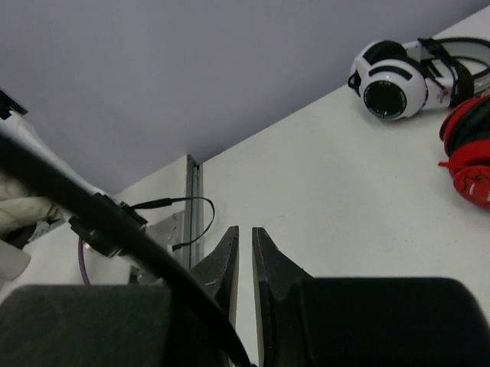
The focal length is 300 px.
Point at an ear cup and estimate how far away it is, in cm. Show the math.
Pixel: (385, 49)
Endpoints: (363, 56), (402, 46)
Size in pixels = √((402 - 363)² + (56 - 46)²) = 40 px
Real size ≈ 6.6 cm
Depth = focal length · real size / size in pixels = 300 · 6.6 / 40 = 49.5 cm
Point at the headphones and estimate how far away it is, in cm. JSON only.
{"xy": [396, 80], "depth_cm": 42.0}
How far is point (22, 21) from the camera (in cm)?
52.4
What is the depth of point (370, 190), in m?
0.423
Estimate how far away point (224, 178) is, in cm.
61.9
